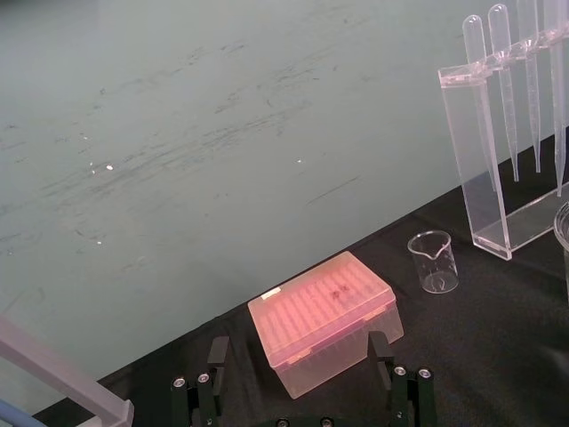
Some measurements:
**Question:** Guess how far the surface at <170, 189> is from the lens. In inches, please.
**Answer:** around 23.8 in

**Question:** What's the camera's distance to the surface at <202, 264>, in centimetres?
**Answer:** around 66.5 cm

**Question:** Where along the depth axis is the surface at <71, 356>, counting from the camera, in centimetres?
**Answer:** around 64.6 cm

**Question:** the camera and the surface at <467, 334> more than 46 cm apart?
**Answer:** no

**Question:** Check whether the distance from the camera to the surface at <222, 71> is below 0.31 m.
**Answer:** no

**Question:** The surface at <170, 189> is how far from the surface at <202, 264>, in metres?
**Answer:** around 0.156 m

